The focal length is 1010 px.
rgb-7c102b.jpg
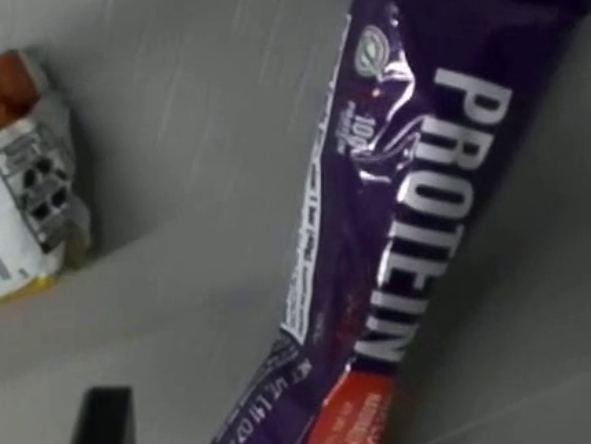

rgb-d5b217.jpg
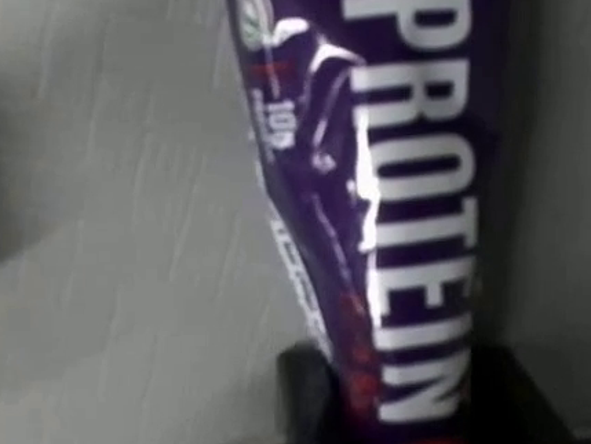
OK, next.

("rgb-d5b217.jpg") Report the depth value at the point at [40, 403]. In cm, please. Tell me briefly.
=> Its depth is about 17 cm.
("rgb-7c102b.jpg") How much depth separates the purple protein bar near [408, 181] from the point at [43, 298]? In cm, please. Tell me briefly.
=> by 3 cm
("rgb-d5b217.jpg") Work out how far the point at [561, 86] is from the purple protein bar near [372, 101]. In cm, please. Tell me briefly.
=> It comes to 4 cm.
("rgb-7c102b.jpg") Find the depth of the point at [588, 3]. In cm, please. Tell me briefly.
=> The point at [588, 3] sits about 20 cm away.
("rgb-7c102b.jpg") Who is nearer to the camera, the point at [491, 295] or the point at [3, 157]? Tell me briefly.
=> It looks like the point at [3, 157] is nearer.
